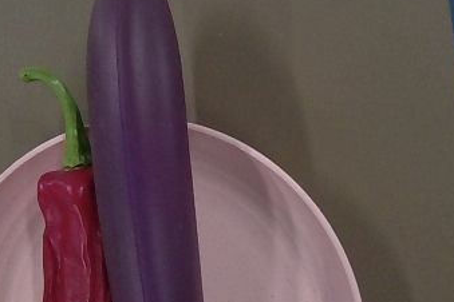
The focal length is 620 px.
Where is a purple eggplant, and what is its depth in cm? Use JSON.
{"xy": [137, 103], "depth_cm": 24.5}
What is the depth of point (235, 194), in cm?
30.0
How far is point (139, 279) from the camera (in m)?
0.248
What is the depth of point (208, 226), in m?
0.303
